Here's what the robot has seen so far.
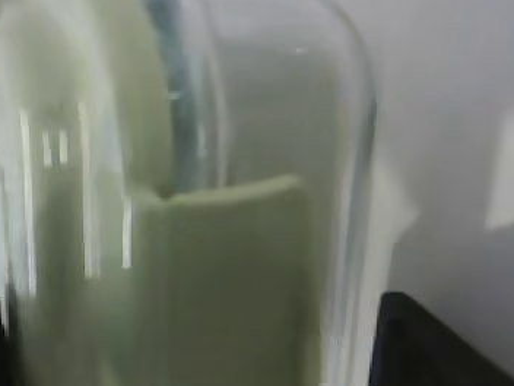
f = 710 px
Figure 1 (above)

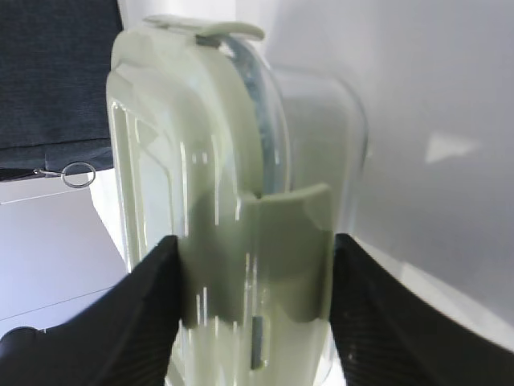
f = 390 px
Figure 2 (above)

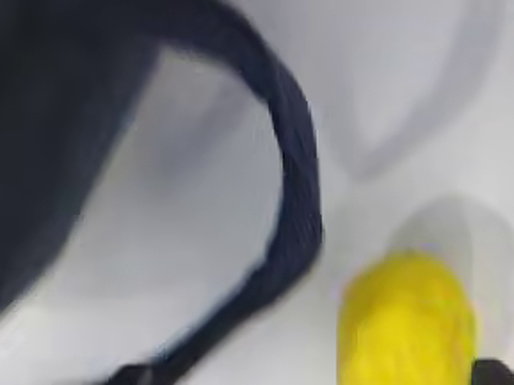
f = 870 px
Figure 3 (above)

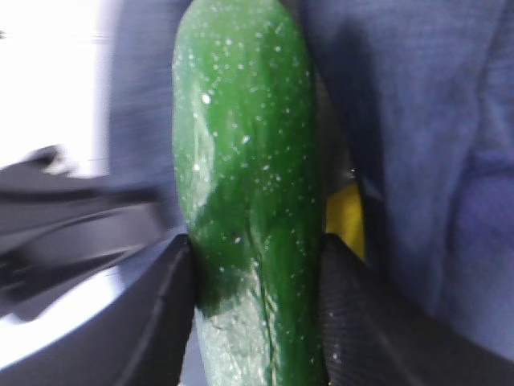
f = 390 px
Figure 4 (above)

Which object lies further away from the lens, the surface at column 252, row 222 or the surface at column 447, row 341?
the surface at column 252, row 222
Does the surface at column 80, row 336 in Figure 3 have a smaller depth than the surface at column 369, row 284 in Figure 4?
no
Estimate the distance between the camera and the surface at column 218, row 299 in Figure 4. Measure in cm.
10.7 cm
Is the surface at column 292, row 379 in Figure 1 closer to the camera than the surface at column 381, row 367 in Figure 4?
no
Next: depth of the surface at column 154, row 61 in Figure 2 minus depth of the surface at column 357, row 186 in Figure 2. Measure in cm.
-2.2 cm
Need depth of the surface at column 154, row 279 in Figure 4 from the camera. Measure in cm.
9.0 cm
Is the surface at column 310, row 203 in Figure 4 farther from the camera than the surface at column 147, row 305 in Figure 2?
yes
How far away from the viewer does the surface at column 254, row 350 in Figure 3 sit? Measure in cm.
34.0 cm
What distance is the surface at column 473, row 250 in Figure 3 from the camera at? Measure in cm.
30.0 cm
